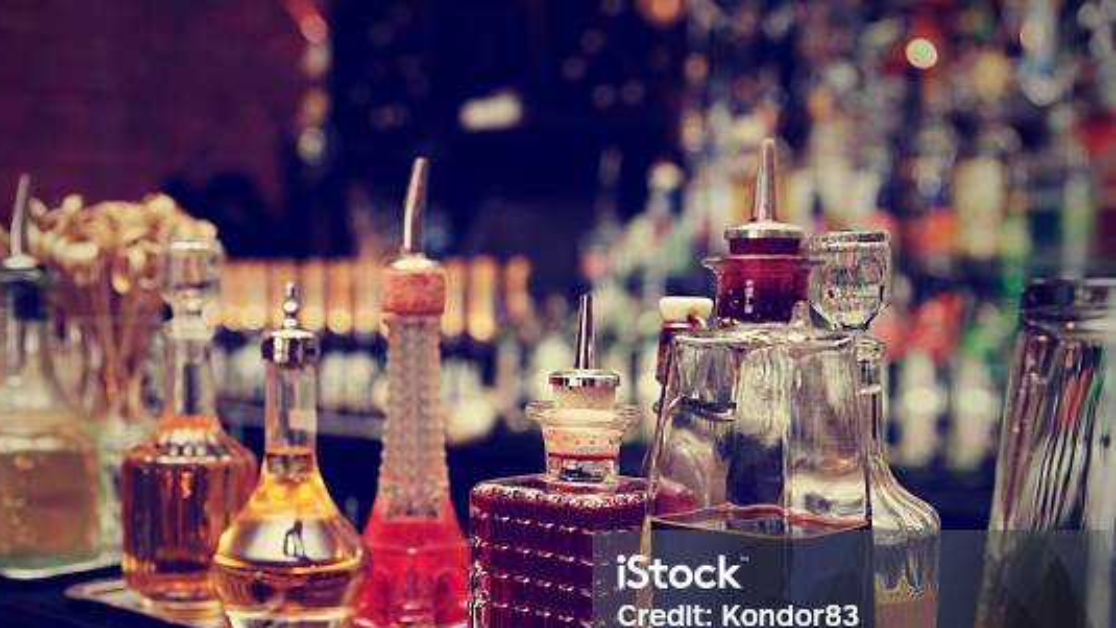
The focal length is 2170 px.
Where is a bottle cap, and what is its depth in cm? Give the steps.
Pixel: (411, 259)
Endpoints: (414, 314), (418, 157)
Size in the image = sqrt((418 - 414)^2 + (314 - 157)^2) = 157 px
Physical size: about 6.0 cm
Distance = focal length * physical size / size in the image = 2170 * 6.0 / 157 = 82.9 cm
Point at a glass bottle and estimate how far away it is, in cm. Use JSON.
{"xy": [762, 522], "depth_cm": 67.0}
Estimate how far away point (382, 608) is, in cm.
84.3
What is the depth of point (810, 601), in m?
0.662
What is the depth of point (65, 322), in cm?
100.1
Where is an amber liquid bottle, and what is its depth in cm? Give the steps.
Pixel: (26, 443)
Endpoints: (21, 180), (26, 564)
Size in the image = sqrt((26 - 21)^2 + (564 - 180)^2) = 384 px
Physical size: about 16.6 cm
Distance = focal length * physical size / size in the image = 2170 * 16.6 / 384 = 93.8 cm
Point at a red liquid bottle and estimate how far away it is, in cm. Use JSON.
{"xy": [416, 455], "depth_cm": 83.6}
